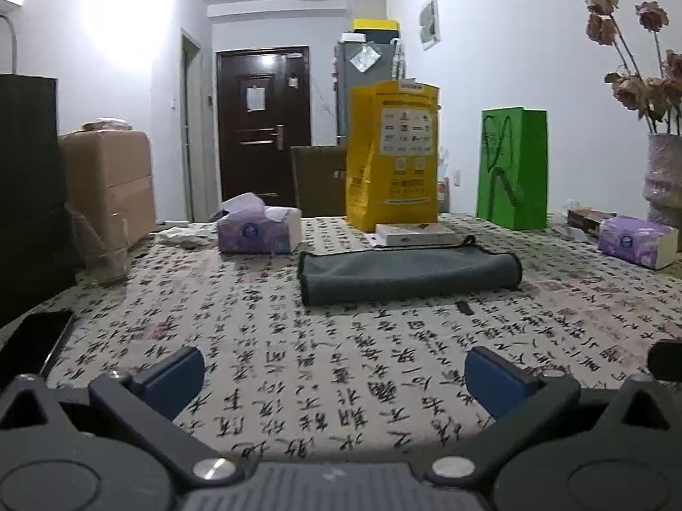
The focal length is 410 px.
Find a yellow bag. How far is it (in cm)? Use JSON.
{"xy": [393, 116], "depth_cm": 76.8}
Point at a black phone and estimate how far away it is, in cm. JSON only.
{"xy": [32, 350], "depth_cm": 32.4}
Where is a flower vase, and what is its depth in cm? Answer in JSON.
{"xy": [670, 170], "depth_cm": 60.8}
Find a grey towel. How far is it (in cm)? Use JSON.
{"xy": [399, 276], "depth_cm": 49.8}
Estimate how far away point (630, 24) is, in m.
0.760
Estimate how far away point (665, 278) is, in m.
0.496
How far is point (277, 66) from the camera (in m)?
4.731
